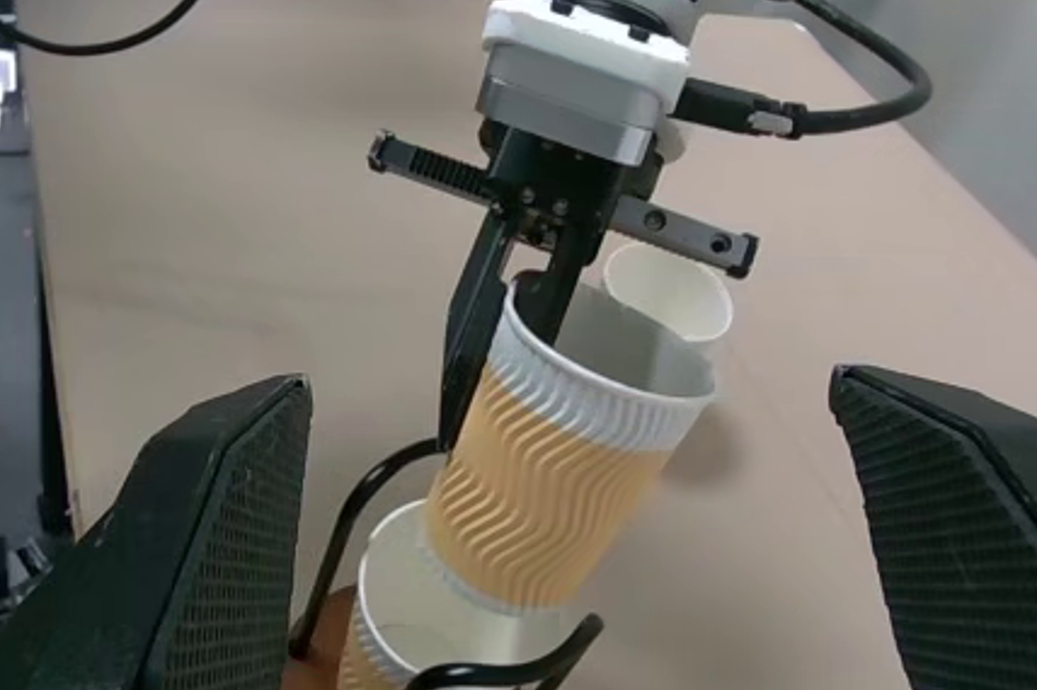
the paper cup at [570, 432] estimated length (cm) = 10.2
the paper cup at [570, 432] breadth (cm) = 5.7
